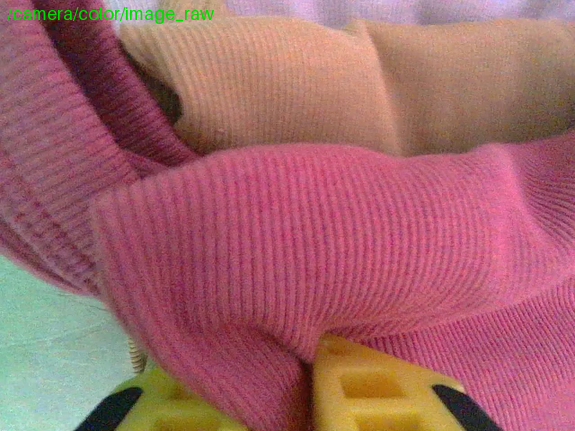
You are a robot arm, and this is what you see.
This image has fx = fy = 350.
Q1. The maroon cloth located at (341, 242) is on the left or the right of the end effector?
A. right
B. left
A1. A. right

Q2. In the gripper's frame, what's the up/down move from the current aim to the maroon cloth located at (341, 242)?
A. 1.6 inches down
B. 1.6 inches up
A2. B. 1.6 inches up

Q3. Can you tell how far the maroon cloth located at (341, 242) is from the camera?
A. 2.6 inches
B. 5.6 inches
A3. A. 2.6 inches

